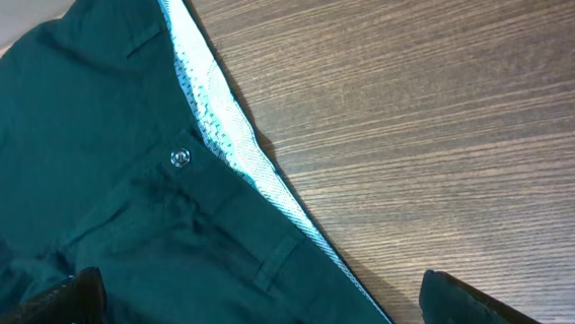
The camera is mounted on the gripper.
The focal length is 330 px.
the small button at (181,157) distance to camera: 0.276 m
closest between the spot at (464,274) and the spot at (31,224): the spot at (464,274)
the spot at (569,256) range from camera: 0.181 m
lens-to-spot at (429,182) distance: 0.209 m
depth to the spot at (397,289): 0.207 m
